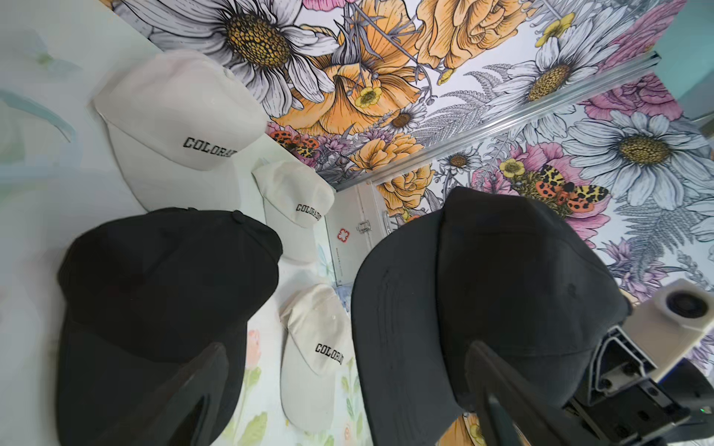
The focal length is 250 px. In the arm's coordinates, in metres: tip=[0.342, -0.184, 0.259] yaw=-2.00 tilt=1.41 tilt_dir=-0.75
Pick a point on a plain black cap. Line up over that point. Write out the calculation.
Plain black cap: at (167, 277)
Going straight down, the gripper lands at: (28, 406)
Offset right in the image ≈ 0.006 m
Offset up in the image ≈ 0.080 m
Image right, in the arm's axes = (cos(yaw), sin(yaw)) = (cos(-2.00), sin(-2.00)) = (-0.416, -0.909)
Image up, in the arm's axes = (-sin(yaw), cos(yaw)) = (0.909, -0.416)
Move = offset right × image right + offset up × image up = 0.006 × (-0.416, -0.909) + 0.080 × (0.909, -0.416) = (0.070, -0.039) m
Goal = tip + move = (0.342, -0.184) + (0.070, -0.039) = (0.412, -0.223) m
Distance to move = √(0.070² + (-0.039)²) = 0.080 m
Already lined up (within 0.02 m)? 0.080 ≥ 0.02, so no
